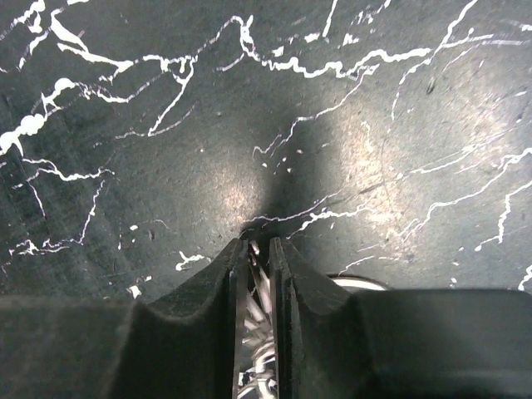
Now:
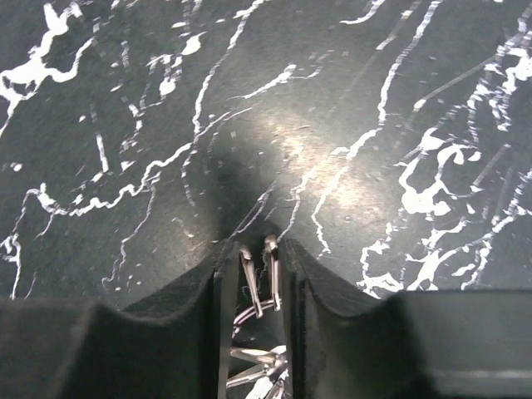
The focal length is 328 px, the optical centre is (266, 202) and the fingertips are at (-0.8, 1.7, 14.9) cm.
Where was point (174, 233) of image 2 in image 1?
[355, 137]
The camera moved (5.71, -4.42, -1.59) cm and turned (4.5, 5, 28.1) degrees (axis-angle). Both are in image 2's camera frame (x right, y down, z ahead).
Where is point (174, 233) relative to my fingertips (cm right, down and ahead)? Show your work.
Same point in image 1: (355, 137)
Lens distortion: small
With the camera's turn undone = (355, 137) rotated by (-4.5, -5, -28.1) degrees = (291, 137)
Disparity in x = 291 − 174 = 117 px
Pixels from centre = 291 − 266 = 25 px
Depth = (focal length × move right − pixels from centre × move ahead) ÷ disparity = (328 × 5.71 − 25 × (-1.59)) ÷ 117 = (1872.88 − (-39.75)) ÷ 117 = 1912.63 ÷ 117 = 16.3 cm
Right of the camera = (x − centre x) × depth ÷ focal length = (174 − 266) × 16.3 ÷ 328 = -4.6 cm
Down from the camera = (y − centre y) × depth ÷ focal length = (233 − 202) × 16.3 ÷ 328 = 1.5 cm
Offset = (right, down, depth) − fingertips = (-4.6, 1.5, 16.3) − (-0.8, 1.7, 14.9) = (-3.8, -0.2, 1.4) cm
Is that point where the fingertips would close? maybe
